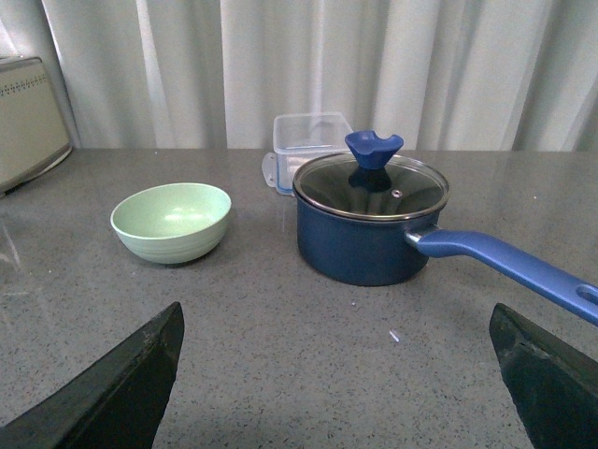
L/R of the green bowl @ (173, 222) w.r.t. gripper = Left
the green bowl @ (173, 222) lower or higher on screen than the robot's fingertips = Higher
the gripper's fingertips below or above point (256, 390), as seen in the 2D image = Above
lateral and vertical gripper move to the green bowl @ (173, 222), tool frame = Left by 17.5 centimetres; down by 16.7 centimetres
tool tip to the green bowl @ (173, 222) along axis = 35.1 centimetres
